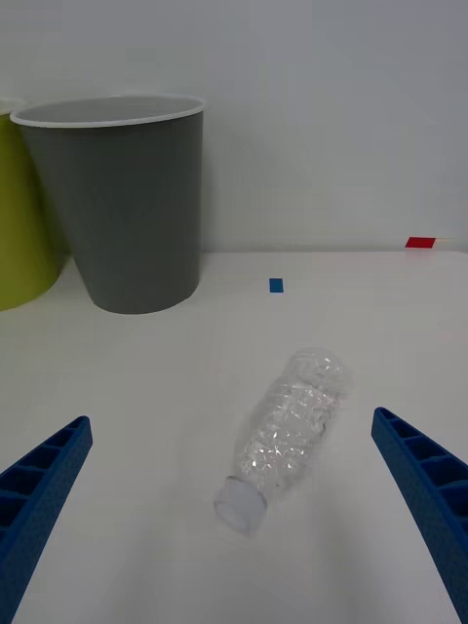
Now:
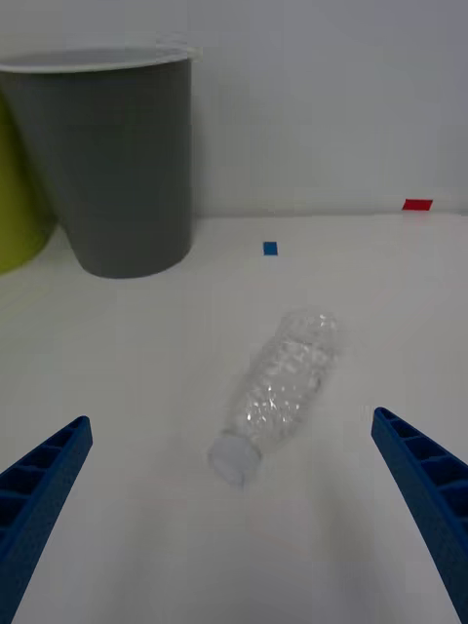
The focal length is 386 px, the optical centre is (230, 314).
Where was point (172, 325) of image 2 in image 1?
[179, 364]
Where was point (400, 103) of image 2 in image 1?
[403, 148]
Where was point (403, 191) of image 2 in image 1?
[407, 229]
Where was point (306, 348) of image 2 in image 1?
[311, 392]
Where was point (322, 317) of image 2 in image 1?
[327, 360]
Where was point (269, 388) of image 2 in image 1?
[274, 434]
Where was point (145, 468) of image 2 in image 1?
[152, 514]
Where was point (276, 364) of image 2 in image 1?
[281, 408]
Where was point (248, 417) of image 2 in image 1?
[253, 464]
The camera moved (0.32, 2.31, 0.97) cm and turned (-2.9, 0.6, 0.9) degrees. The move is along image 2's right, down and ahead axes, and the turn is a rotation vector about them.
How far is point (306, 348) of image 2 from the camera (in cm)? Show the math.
Same point in image 1: (311, 392)
Lens distortion: small
Without the rotation = (311, 392) rotated by (2.9, -0.6, -0.9) degrees = (307, 370)
Disparity in y = 370 - 348 = 22 px
Pixels from centre = 370 - 314 = 56 px
Depth = (focal length × move down - pixels from centre × move ahead) / disparity = (386 × 2.31 - 56 × 0.97) / 22 = (891.66 - 54.32) / 22 = 837.34 / 22 = 38.1 cm
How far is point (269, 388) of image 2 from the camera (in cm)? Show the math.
Same point in image 1: (274, 434)
Lens distortion: small
Without the rotation = (274, 434) rotated by (2.9, -0.6, -0.9) degrees = (271, 412)
Disparity in y = 412 - 388 = 24 px
Pixels from centre = 412 - 314 = 98 px
Depth = (focal length × move down - pixels from centre × move ahead) / disparity = (386 × 2.31 - 98 × 0.97) / 24 = (891.66 - 95.06) / 24 = 796.6 / 24 = 33.2 cm
